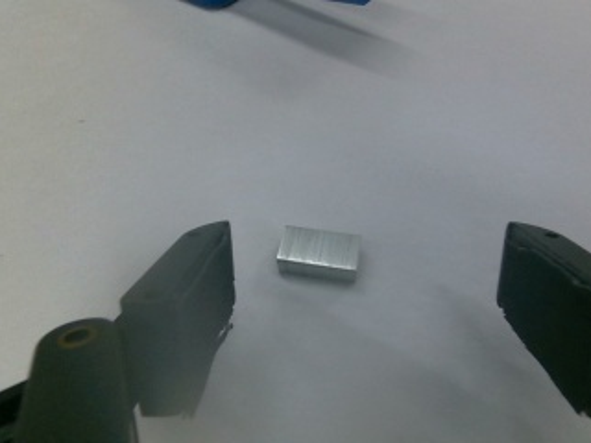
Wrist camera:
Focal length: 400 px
Find the depth of point (296, 312). Answer in inches.
4.7
Find the depth of point (422, 346). Answer in inches.
4.3
Find the depth of point (172, 340). Answer in inches.
2.7
Find the depth of point (115, 305). Answer in inches.
4.9
Find the depth of point (532, 419). Answer in inches.
3.8
Find the depth of point (305, 281). Answer in inches.
4.9
Checking: how far is point (231, 109) from my camera right now? Answer in inches.
6.7
What distance separates point (172, 340) from point (422, 346)? Answer in inches.
2.8
